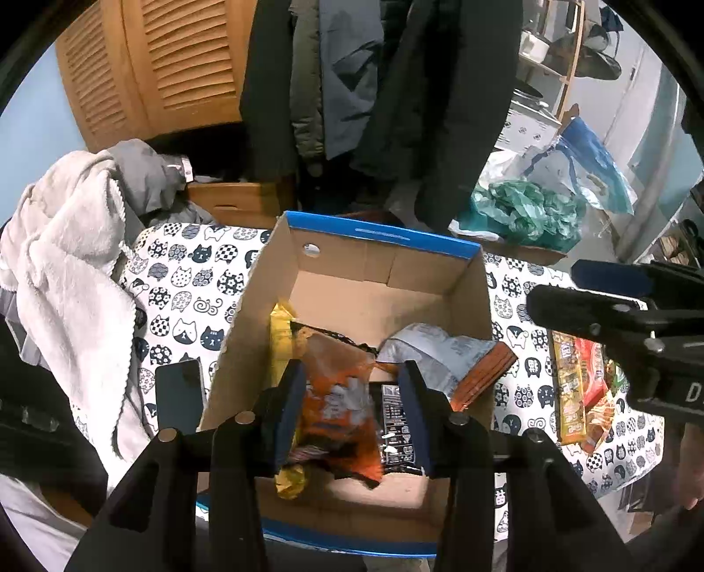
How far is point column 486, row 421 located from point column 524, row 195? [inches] Somewhere around 19 in.
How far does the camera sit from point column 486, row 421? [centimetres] It's about 19 cm away.
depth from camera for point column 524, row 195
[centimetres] Depth: 44 cm.
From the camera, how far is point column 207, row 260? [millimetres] That's 384 mm.
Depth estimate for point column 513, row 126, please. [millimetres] I'd estimate 535 mm.
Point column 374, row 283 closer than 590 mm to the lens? yes
